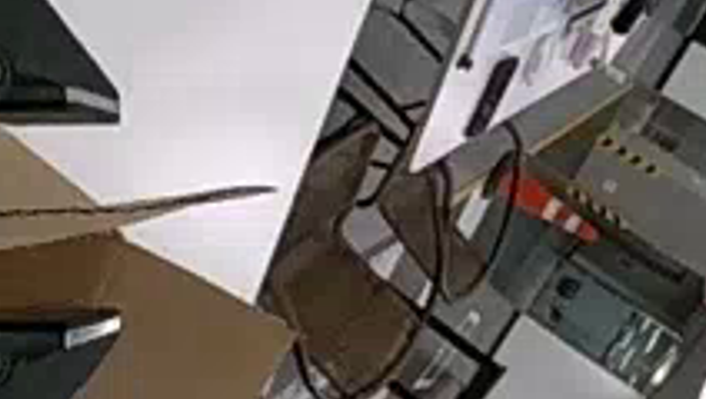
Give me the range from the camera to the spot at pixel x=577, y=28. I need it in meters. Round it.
I'd estimate 1.44 meters.

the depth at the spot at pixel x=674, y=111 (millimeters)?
Its depth is about 10148 millimeters.

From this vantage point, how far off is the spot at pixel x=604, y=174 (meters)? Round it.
Close to 8.10 meters.

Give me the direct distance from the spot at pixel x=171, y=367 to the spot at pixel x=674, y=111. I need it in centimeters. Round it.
About 1104 centimeters, straight-line.

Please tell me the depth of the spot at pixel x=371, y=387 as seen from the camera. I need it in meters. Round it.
Close to 1.77 meters.

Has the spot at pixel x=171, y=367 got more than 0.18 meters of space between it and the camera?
Yes.

